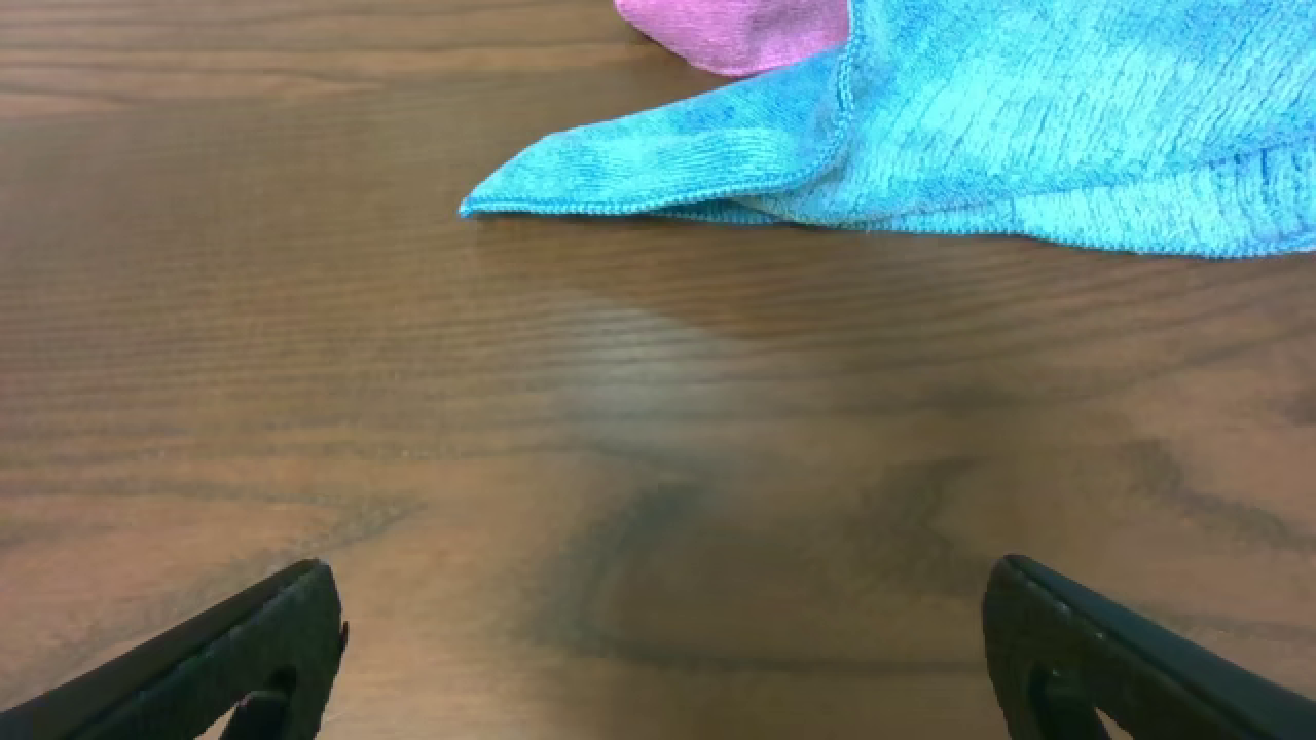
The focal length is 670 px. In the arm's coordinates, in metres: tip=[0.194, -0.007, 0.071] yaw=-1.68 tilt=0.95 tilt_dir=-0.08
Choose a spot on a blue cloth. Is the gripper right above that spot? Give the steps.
Blue cloth: pixel (1072, 122)
Where the gripper would land: (663, 671)
Gap right in the picture ≈ 0.139 m
Gap up in the picture ≈ 0.168 m
Picture right, in the arm's axes = (cos(yaw), sin(yaw)) = (cos(-1.68), sin(-1.68)) = (-0.109, -0.994)
Picture up, in the arm's axes = (-sin(yaw), cos(yaw)) = (0.994, -0.109)
Move = gap right × picture right + gap up × picture up = 0.139 × (-0.109, -0.994) + 0.168 × (0.994, -0.109) = (0.152, -0.156) m
New position = tip + move = (0.194, -0.007) + (0.152, -0.156) = (0.346, -0.163) m
Length of the move = √(0.152² + (-0.156)²) = 0.218 m
Lined up (within 0.02 m)? 0.218 ≥ 0.02, so no
